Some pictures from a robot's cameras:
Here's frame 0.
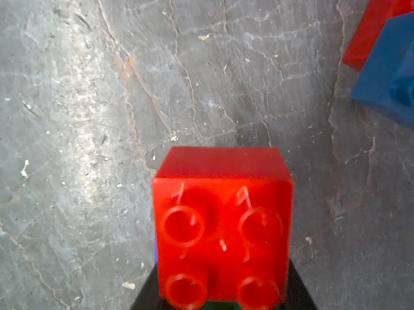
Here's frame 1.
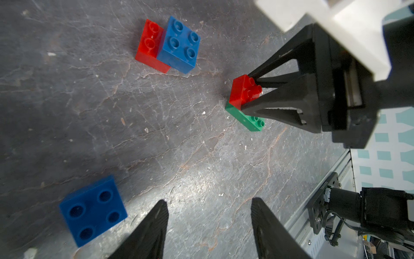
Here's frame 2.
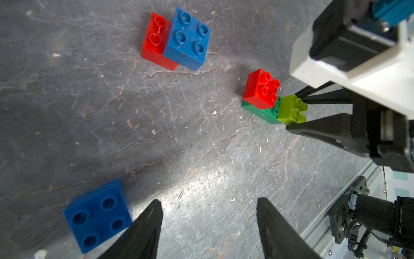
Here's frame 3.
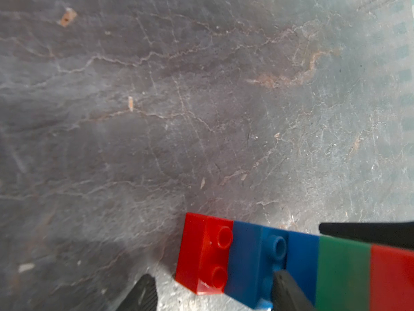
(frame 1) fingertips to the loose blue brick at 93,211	8.0 centimetres.
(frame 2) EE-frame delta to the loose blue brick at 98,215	Left by 7.4 centimetres, down by 0.6 centimetres and back by 0.1 centimetres.
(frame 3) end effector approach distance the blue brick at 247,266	0.8 centimetres.
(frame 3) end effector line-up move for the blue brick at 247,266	Right by 1.6 centimetres and up by 0.1 centimetres.
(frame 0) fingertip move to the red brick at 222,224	Right by 0.0 centimetres, up by 4.2 centimetres and back by 2.1 centimetres.
